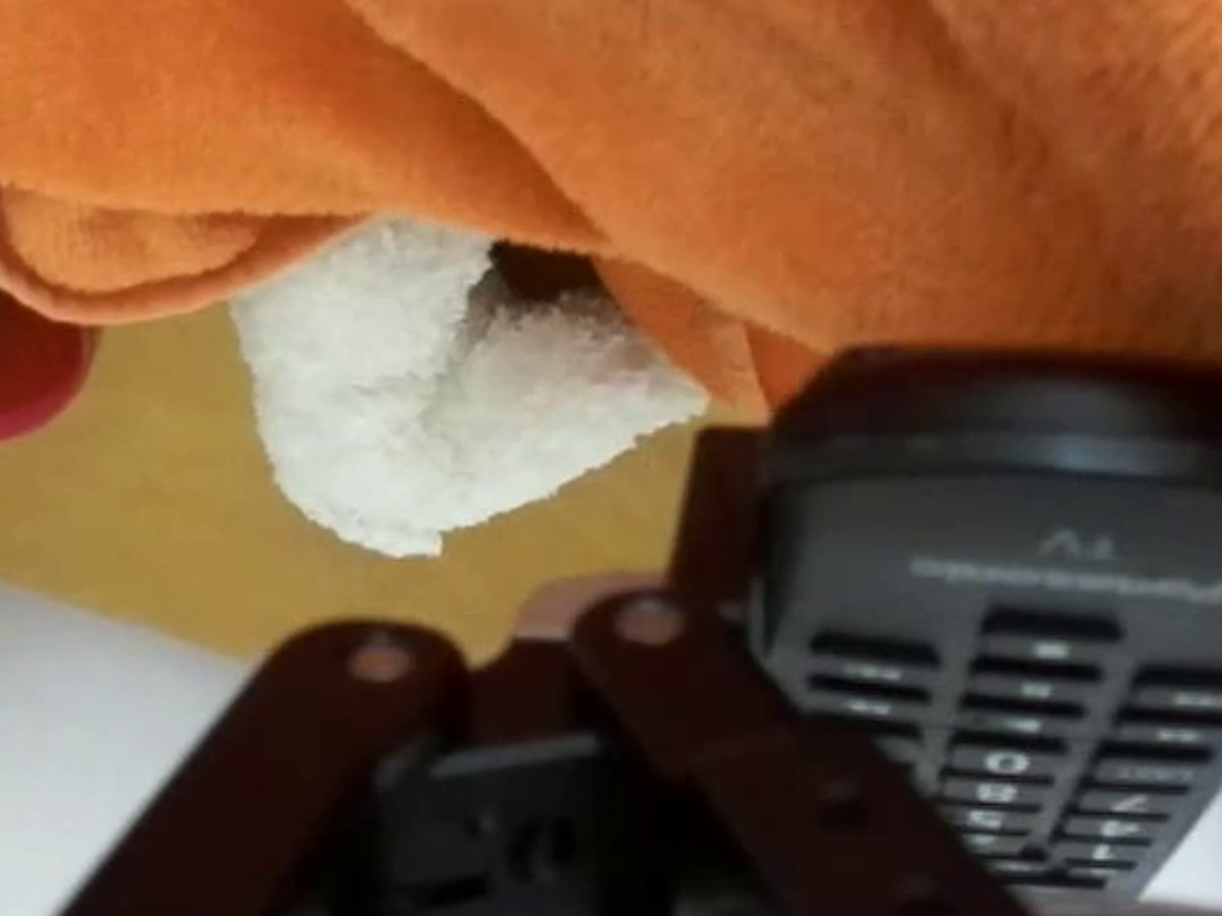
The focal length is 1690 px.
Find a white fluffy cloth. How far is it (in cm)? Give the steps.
Pixel: (443, 394)
Endpoints: (265, 453), (602, 294)
Apparent span = sqrt((602 - 265)^2 + (453 - 294)^2) = 373 px
Actual span: about 8.4 cm
Depth = focal length * actual span / apparent span = 1690 * 8.4 / 373 = 38.1 cm
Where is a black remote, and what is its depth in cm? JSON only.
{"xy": [1032, 546], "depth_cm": 13.1}
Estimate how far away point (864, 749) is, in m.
0.102
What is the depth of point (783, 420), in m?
0.134
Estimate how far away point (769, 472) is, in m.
0.132
